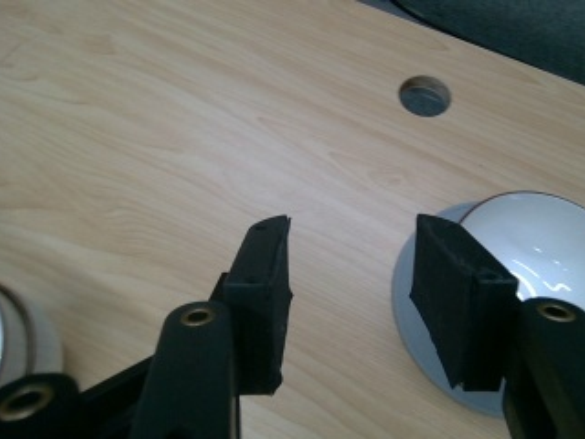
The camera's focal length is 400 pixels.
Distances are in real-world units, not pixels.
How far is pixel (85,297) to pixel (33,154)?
0.149 m.
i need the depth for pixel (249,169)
0.348 m.
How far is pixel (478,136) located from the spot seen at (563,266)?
0.161 m.
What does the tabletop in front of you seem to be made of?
Light wood or wood-effect laminate
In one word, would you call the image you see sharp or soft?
Soft
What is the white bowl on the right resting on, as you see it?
A round grey disc
